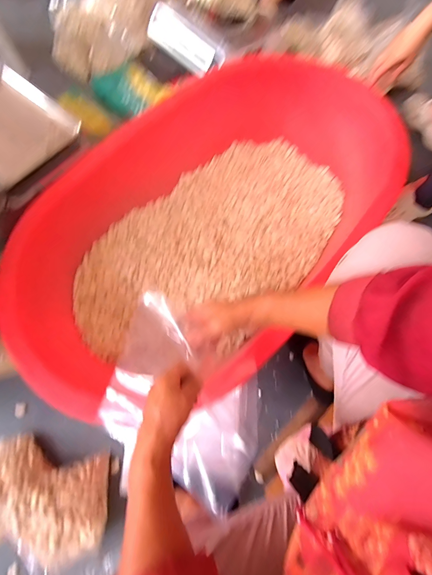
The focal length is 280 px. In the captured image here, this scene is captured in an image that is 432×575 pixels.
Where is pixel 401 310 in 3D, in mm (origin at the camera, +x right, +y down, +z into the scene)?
(186, 23, 282)

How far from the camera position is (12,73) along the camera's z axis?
690 millimetres

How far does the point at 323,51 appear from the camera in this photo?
3.166 ft

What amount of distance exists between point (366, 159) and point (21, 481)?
44.09 inches

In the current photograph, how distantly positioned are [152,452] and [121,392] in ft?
0.600

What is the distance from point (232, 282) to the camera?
0.749 meters

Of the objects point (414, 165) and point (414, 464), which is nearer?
point (414, 464)

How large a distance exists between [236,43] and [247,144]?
1.011ft

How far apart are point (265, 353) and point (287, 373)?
347mm

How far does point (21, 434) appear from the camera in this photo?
0.657 meters

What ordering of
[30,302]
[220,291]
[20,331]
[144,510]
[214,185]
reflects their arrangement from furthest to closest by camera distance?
1. [214,185]
2. [220,291]
3. [30,302]
4. [20,331]
5. [144,510]

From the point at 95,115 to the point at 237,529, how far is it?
3.375ft

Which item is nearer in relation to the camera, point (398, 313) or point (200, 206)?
point (398, 313)

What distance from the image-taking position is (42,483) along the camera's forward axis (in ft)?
1.942

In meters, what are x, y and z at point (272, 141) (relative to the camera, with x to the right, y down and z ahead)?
(0.189, -0.490, 0.942)

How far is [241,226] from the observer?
0.859 m

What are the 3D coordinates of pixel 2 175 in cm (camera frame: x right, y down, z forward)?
(-46.3, -24.3, 60.9)

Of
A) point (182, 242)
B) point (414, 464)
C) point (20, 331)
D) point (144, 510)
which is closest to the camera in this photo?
point (414, 464)

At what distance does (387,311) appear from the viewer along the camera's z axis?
0.956ft

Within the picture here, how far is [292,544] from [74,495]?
526 mm

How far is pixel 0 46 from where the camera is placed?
1.042 m

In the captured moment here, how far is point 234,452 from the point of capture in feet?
2.080

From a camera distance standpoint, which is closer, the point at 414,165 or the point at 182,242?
the point at 182,242
